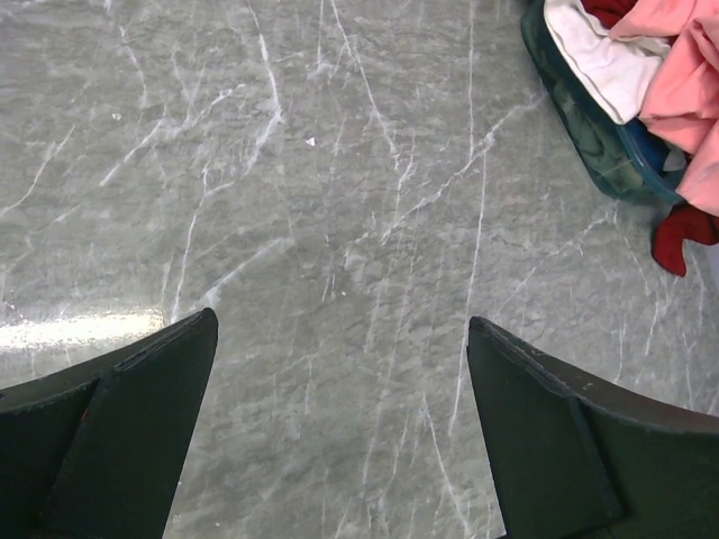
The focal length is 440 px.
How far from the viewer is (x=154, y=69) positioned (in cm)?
40.5

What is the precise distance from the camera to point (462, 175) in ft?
1.680

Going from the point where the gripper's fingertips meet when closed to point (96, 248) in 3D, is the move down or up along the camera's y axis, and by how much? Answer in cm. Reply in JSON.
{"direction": "up", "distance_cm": 3.7}

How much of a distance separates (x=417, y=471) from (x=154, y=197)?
34.4cm

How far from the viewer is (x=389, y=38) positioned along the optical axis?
51.9 cm

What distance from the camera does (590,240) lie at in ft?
1.860

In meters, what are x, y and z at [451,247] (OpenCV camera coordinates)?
(0.102, -0.027, 0.482)

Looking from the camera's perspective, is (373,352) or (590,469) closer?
(590,469)

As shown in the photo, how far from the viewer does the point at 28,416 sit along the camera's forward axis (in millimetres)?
66

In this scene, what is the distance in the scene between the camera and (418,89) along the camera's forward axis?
20.38 inches

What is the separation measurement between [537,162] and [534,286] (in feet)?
0.553

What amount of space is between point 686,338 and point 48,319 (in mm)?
735

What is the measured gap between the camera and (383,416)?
0.410 metres

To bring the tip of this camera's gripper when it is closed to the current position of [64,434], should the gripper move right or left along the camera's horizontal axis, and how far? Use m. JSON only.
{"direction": "left", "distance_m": 0.044}

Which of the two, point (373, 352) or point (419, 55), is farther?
point (419, 55)

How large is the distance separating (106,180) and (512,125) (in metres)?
0.469

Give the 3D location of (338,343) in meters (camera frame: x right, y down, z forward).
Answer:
(-0.018, 0.066, 0.410)

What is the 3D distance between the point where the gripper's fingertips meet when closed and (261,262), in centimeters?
26.5

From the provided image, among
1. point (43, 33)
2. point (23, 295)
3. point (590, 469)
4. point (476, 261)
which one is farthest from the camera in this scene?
point (476, 261)

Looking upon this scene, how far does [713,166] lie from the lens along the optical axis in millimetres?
487

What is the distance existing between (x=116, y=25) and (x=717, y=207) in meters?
0.679

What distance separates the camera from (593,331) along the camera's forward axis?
53.3 centimetres

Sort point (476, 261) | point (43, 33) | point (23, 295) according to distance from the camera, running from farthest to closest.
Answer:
point (476, 261) → point (43, 33) → point (23, 295)

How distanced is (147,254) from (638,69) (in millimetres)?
556

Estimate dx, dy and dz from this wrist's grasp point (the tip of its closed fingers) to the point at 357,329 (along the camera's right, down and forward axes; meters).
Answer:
(0.006, 0.037, 0.271)

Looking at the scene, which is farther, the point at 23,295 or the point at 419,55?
the point at 419,55

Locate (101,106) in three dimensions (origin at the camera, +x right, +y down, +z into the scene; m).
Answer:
(-0.224, -0.145, 0.380)
